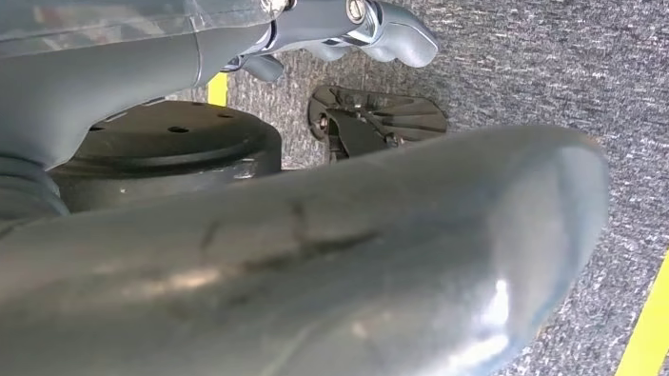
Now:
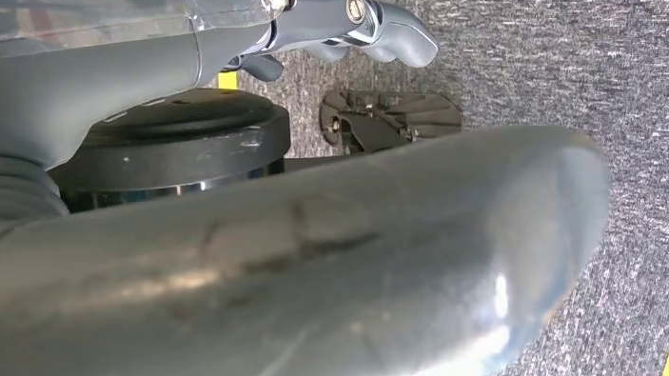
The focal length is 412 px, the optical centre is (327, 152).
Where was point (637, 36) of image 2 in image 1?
[621, 60]
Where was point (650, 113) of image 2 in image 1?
[626, 136]
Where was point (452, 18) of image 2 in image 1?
[446, 25]
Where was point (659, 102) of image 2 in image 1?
[635, 125]
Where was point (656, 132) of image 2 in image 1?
[629, 154]
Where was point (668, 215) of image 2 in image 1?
[633, 233]
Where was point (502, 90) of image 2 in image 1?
[489, 101]
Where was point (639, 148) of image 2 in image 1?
[614, 167]
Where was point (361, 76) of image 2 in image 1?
[352, 74]
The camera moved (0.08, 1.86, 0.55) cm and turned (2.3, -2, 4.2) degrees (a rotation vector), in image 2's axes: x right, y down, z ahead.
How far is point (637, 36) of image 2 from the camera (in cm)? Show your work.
Same point in image 1: (621, 60)
Lens distortion: small
Without the rotation = (621, 60) rotated by (-2.3, 2, -4.2) degrees = (633, 53)
Parallax in y = 53 − 36 = 17 px
Pixels from centre = 53 − 152 = -99 px
Depth = (focal length × move down − pixels from centre × move ahead) ÷ parallax = (412 × 1.86 − (-99) × 0.55) ÷ 17 = (766.32 − (-54.45)) ÷ 17 = 820.77 ÷ 17 = 48.3 cm
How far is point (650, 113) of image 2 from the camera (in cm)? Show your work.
Same point in image 1: (626, 136)
Lens distortion: small
Without the rotation = (626, 136) rotated by (-2.3, 2, -4.2) degrees = (647, 129)
Parallax in y = 129 − 113 = 16 px
Pixels from centre = 129 − 152 = -23 px
Depth = (focal length × move down − pixels from centre × move ahead) ÷ parallax = (412 × 1.86 − (-23) × 0.55) ÷ 16 = (766.32 − (-12.65)) ÷ 16 = 778.97 ÷ 16 = 48.7 cm
